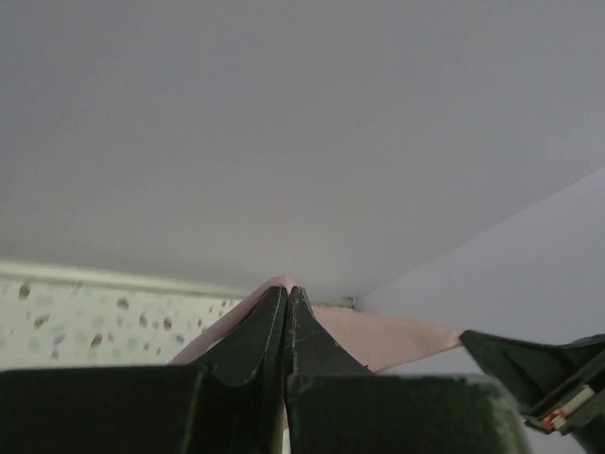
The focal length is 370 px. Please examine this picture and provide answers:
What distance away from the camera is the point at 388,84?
0.401 meters

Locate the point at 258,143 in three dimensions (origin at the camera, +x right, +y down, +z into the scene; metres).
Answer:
(-0.060, -0.103, 0.439)

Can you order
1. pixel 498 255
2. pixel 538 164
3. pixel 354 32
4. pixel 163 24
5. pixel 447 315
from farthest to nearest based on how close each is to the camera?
pixel 447 315, pixel 498 255, pixel 538 164, pixel 354 32, pixel 163 24

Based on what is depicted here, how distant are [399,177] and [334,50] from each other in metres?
0.258

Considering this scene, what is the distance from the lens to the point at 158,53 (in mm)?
317

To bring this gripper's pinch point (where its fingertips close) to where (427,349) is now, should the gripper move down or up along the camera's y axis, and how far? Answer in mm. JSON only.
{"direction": "down", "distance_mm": 89}

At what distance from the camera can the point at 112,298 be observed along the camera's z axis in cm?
55.8

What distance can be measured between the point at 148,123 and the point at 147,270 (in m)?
0.322

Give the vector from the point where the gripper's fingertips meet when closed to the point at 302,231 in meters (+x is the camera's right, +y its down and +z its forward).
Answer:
(-0.002, -0.022, 0.500)

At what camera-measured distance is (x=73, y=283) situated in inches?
20.84

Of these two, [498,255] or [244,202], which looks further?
[498,255]

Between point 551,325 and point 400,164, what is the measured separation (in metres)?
0.481

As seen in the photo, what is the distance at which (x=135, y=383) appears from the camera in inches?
1.28

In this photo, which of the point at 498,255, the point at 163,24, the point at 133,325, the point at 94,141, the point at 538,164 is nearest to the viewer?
the point at 163,24

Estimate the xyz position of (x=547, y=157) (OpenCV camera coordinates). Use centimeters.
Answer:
(40.2, -12.2, 61.3)

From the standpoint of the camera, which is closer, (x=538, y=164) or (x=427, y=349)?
(x=427, y=349)

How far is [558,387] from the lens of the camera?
1.000 feet

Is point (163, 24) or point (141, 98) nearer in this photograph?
point (163, 24)

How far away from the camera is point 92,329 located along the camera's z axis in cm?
51.7

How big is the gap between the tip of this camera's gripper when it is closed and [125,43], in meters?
0.279

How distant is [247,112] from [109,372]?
388 mm

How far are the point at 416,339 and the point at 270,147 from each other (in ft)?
0.890

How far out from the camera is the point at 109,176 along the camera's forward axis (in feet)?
1.421

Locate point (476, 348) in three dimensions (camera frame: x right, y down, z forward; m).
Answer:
(0.154, 0.108, 0.334)

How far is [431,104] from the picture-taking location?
1.450ft

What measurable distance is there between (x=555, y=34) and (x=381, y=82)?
0.193 meters

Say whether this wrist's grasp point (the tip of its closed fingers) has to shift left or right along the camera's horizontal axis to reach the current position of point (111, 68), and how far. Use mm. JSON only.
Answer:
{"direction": "left", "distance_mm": 165}
